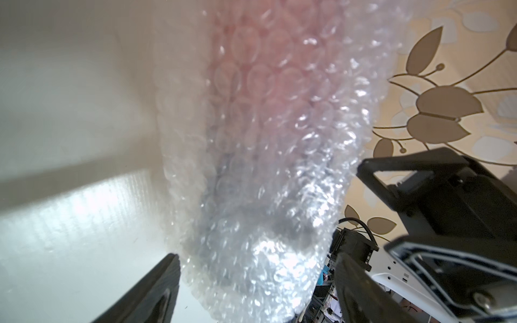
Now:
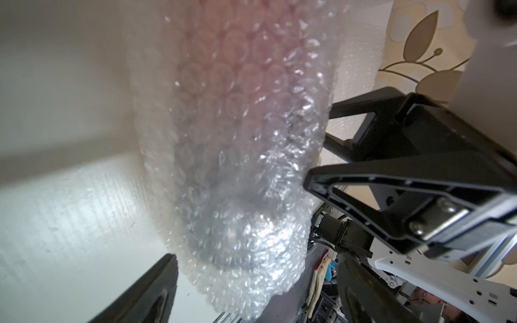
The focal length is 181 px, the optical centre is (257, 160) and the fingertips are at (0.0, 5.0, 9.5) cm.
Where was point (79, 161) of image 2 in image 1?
[85, 179]
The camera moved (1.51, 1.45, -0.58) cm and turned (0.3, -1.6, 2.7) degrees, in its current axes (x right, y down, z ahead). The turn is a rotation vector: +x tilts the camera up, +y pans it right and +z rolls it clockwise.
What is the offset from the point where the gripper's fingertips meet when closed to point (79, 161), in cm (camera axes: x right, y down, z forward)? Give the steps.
In image 1: (85, 179)
Lens distortion: small
Corrected for the turn = (85, 179) rotated by (-0.3, 1.6, -2.7) degrees = (95, 187)
Shift in y = 187 - 161 = 26 px
Pixels from centre = 187 - 160 = 27 px
Depth = (focal length × move down - pixels from centre × move ahead) / shift = (181 × 1.45 - 27 × (-0.58)) / 26 = (262.45 - (-15.66)) / 26 = 278.11 / 26 = 10.7 cm
Right of the camera = (x - centre x) × depth / focal length = (79 - 257) × 10.7 / 181 = -10.5 cm
Down from the camera = (y - centre y) × depth / focal length = (161 - 160) × 10.7 / 181 = 0.1 cm
Offset = (right, down, depth) - fingertips = (-10.5, 0.1, 10.7) - (0.0, 5.0, 9.5) = (-10.5, -4.9, 1.2) cm
Would closing now pinch that exact spot? no
